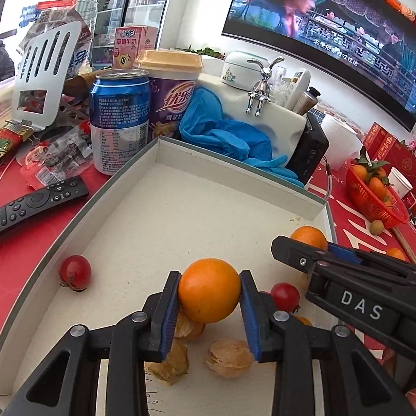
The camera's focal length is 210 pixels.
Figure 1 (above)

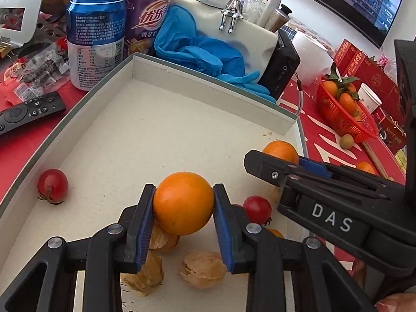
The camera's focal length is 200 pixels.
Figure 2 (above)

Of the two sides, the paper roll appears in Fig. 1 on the right.
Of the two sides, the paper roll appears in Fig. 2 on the right.
